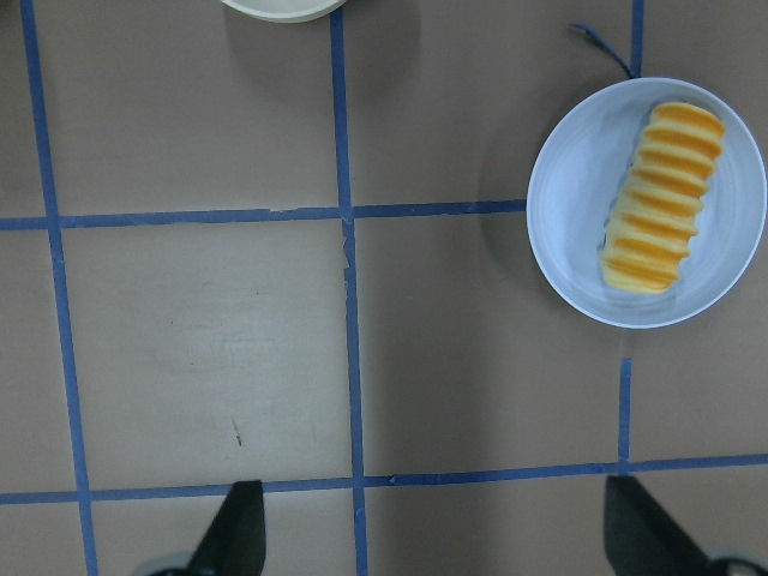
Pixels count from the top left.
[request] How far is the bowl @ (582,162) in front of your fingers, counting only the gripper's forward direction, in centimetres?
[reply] approximately 32.2 cm
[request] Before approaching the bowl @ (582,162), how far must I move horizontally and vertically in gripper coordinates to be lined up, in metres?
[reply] 0.148 m to the right; 0.129 m up
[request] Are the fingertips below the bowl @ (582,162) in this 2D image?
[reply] yes
